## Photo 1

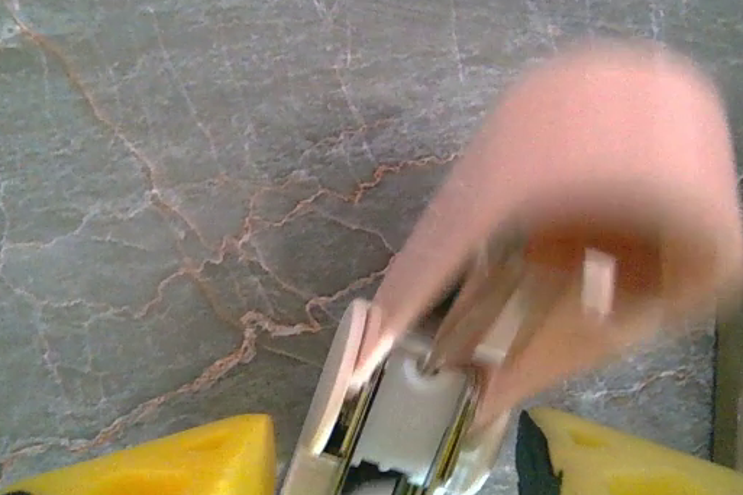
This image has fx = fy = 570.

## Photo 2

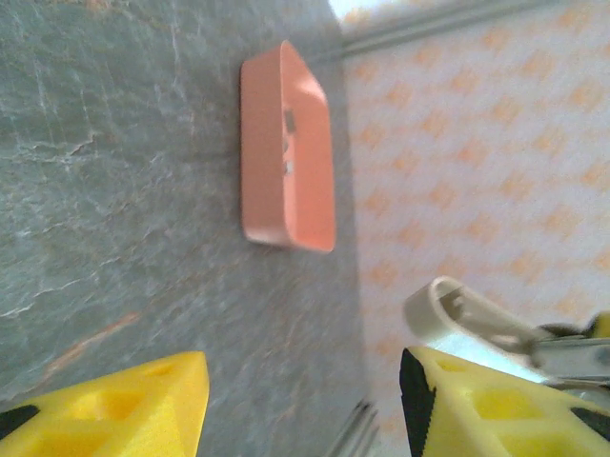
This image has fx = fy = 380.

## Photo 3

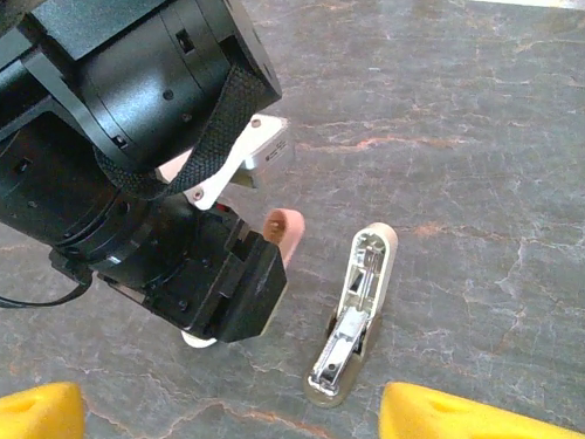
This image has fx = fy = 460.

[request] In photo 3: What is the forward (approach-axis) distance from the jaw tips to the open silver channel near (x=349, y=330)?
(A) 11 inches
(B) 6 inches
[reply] (B)
